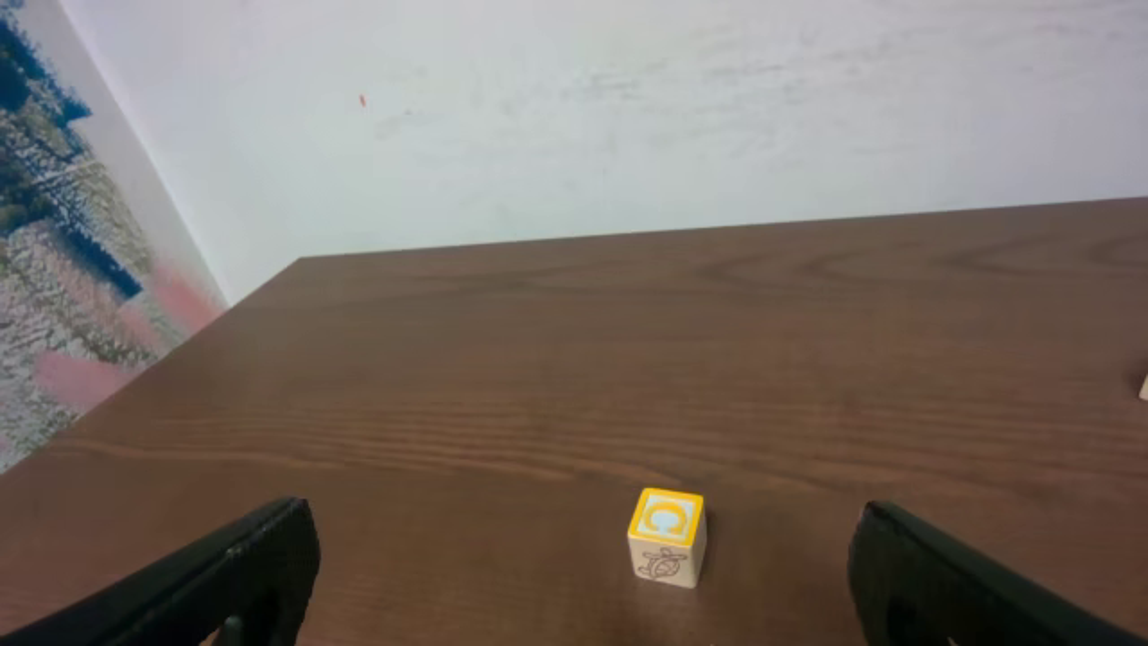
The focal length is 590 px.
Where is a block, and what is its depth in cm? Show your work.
Location: (668, 523)
Opposite edges: (659, 583), (674, 492)
Apparent span = √((674 - 659)² + (583 - 492)²) = 92 px
Real span ≈ 4.1 cm
Depth = focal length × real span / apparent span = 590 × 4.1 / 92 = 26.3 cm
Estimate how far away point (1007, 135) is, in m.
0.522
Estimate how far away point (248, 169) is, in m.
0.732
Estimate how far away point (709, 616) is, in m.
0.252
